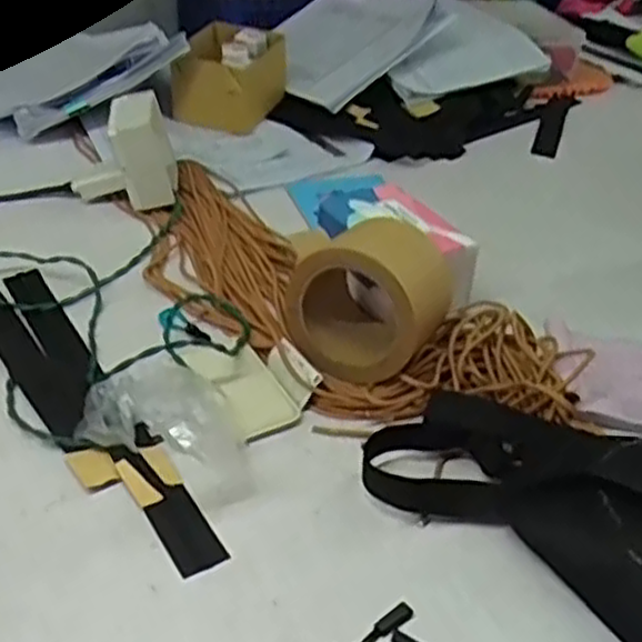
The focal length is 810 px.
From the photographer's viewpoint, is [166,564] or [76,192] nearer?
[166,564]

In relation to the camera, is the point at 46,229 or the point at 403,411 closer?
the point at 403,411

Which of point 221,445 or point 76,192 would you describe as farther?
point 76,192

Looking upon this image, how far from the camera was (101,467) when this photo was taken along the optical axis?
0.523 m

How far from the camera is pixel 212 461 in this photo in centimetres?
52.3

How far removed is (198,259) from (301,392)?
0.207 meters

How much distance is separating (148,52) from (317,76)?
21.3 centimetres

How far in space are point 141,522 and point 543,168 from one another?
26.59 inches

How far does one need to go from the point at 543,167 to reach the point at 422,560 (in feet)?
2.028

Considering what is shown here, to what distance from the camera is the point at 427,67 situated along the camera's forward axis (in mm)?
1035

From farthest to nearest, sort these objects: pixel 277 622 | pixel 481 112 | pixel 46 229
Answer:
pixel 481 112 → pixel 46 229 → pixel 277 622

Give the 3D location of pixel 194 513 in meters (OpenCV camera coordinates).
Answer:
(-0.079, 0.120, 0.505)

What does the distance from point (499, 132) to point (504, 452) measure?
1.871 ft

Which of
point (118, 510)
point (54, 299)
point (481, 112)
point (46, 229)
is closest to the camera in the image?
point (118, 510)

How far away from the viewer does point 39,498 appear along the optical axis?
50.4 cm

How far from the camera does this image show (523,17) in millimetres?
1145

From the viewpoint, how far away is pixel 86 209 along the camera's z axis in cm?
78.5

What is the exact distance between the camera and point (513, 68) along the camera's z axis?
1.019m

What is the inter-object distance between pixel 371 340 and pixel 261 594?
0.233m

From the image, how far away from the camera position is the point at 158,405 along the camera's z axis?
1.765 feet

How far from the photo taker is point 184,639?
438mm

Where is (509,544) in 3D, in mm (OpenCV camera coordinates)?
(117, 139, 497)

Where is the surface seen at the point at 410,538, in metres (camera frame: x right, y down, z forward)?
(0.055, 0.134, 0.497)
